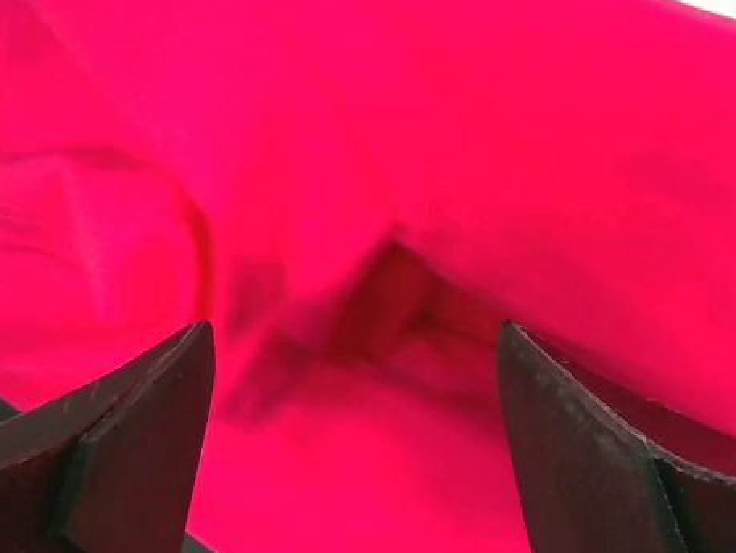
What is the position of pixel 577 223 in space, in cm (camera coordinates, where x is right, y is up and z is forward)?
(5.3, 1.3, 16.0)

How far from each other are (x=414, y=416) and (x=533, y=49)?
0.107 metres

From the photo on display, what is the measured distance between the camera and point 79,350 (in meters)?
0.243

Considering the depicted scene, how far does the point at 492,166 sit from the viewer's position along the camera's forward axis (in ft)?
0.529

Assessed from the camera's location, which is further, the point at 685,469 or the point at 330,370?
the point at 330,370

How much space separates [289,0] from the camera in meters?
0.165

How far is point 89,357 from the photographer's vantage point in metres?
0.240

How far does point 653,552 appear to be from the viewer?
7.1 centimetres

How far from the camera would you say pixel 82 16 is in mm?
186

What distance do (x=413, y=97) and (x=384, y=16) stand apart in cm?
2.3

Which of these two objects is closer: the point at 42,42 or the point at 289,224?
the point at 289,224

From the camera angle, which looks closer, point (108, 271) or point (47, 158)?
point (108, 271)

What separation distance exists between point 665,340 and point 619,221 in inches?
1.24

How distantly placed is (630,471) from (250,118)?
0.408ft

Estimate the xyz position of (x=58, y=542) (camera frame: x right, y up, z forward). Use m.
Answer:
(-0.036, -0.031, 0.073)

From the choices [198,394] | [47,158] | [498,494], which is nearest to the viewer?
[198,394]

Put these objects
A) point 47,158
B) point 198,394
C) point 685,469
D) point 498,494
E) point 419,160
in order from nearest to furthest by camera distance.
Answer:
point 685,469 → point 198,394 → point 419,160 → point 498,494 → point 47,158

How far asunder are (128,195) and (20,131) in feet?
0.230

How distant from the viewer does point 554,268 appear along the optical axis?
0.164 metres

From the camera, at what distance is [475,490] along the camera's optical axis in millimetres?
187

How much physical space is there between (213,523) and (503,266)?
0.148 metres

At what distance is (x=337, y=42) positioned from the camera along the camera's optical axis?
16.0 cm

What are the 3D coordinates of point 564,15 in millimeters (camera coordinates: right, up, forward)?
(47, 63, 151)
